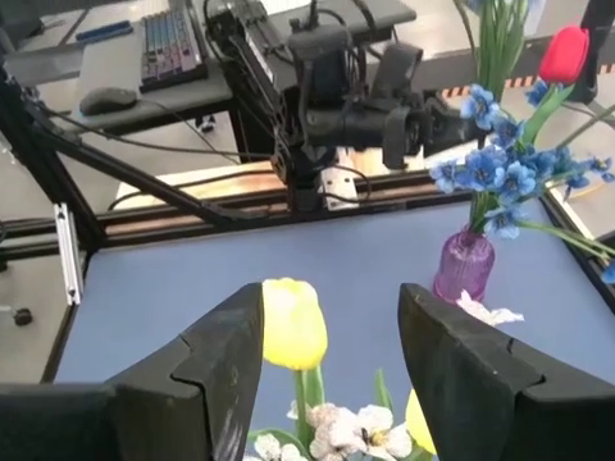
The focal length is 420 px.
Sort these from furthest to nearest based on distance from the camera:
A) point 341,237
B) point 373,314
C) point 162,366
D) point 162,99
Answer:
point 162,99, point 341,237, point 373,314, point 162,366

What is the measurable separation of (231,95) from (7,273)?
1595 mm

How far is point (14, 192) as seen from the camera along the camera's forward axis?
7.401 feet

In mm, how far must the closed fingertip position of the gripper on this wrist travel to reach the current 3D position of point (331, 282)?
500

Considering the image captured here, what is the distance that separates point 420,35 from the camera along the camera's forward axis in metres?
3.090

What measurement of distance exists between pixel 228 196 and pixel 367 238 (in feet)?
0.825

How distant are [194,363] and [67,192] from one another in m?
0.637

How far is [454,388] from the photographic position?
7.6cm

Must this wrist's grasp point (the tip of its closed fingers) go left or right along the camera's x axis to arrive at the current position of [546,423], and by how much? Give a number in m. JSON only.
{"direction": "right", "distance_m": 0.023}

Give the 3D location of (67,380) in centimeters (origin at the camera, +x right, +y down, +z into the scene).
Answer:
(-31.4, 19.7, 52.5)

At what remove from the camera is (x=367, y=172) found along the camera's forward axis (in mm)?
751

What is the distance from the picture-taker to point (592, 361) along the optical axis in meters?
0.493

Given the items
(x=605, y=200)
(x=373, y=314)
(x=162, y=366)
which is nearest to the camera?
(x=162, y=366)

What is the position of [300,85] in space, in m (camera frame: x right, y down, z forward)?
(-0.009, -0.170, 0.484)

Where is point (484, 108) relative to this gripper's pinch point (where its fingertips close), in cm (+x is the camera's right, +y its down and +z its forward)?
(13.8, -11.9, 23.4)

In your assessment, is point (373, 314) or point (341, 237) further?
point (341, 237)

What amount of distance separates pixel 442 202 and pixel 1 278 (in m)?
1.971

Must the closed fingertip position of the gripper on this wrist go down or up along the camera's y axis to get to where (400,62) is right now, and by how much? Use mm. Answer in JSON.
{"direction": "up", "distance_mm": 194}

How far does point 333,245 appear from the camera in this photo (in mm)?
653

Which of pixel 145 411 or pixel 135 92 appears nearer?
pixel 145 411

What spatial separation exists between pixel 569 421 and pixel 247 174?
2.448ft

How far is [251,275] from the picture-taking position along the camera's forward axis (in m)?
0.623

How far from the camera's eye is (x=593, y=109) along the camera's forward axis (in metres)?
2.299

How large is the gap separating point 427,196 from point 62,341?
599 millimetres

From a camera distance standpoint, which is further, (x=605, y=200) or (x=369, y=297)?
(x=605, y=200)

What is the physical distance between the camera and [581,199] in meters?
1.849

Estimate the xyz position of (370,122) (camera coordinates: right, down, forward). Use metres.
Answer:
(0.069, -0.118, 0.454)
